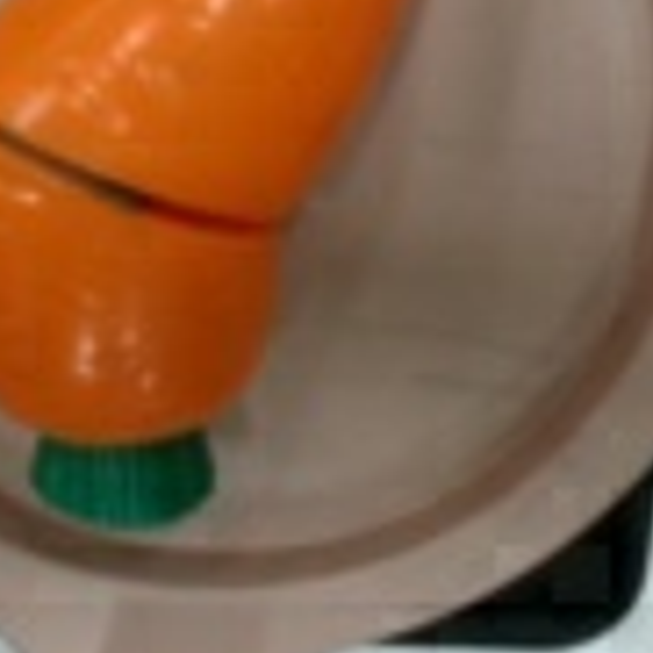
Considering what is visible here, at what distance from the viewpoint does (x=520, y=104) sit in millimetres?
128

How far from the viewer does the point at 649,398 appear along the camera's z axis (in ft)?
0.429

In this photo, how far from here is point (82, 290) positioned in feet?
0.328

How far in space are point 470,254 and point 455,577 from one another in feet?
0.135

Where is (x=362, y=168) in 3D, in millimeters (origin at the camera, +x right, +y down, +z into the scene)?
(4, -19, 130)

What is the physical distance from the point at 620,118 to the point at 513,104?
0.50 inches

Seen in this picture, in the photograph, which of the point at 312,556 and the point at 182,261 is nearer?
the point at 182,261

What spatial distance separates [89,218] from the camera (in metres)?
0.097

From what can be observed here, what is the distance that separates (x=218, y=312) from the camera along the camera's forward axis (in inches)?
4.17

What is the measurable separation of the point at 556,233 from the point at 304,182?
0.039 m

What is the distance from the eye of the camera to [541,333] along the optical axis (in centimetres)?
13.6

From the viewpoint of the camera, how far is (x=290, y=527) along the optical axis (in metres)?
0.145

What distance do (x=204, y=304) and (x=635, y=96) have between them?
2.30 inches

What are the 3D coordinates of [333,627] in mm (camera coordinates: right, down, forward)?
(1, 39, 140)

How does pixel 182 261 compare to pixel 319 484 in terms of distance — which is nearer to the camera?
pixel 182 261

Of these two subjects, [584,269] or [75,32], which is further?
[584,269]

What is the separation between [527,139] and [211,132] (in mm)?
47

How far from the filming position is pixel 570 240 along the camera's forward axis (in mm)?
132

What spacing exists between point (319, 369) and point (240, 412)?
1.2 centimetres

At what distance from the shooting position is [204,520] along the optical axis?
0.476 ft

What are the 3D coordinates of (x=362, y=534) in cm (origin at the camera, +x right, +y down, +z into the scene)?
(0.5, 2.8, 14.4)
